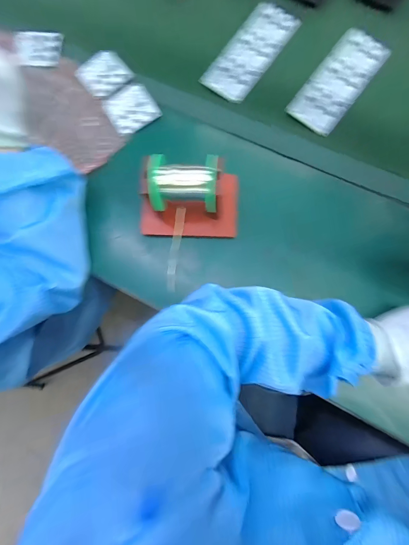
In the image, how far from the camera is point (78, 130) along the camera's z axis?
1.398ft

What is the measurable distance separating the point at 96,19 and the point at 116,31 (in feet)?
0.195

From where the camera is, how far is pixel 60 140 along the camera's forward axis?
0.411 metres

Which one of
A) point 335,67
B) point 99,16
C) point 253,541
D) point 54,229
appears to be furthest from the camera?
point 99,16

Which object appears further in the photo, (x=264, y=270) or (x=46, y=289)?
(x=264, y=270)

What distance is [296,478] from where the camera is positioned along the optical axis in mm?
258

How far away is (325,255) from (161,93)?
386mm

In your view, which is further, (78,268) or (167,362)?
(78,268)

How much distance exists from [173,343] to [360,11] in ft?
2.292

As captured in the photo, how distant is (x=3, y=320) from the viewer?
1.001ft

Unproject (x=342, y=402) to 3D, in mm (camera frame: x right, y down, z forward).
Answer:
(177, 166, 334)

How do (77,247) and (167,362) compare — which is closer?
(167,362)

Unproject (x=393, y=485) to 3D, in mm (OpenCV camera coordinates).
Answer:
(317, 358, 441)

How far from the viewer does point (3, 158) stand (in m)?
0.305

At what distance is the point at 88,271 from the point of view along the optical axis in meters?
0.378

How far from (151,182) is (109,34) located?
2.736 ft

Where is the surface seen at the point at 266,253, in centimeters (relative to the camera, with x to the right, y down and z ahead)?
(11.7, -3.7, 48.6)

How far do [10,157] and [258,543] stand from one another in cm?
43.6

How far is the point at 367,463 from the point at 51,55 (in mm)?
901

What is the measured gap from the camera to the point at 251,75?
0.437 meters

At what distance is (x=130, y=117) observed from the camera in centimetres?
42.1

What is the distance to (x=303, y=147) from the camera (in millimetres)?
414

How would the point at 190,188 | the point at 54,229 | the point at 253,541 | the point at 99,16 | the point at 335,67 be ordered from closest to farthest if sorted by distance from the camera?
the point at 253,541 < the point at 190,188 < the point at 54,229 < the point at 335,67 < the point at 99,16
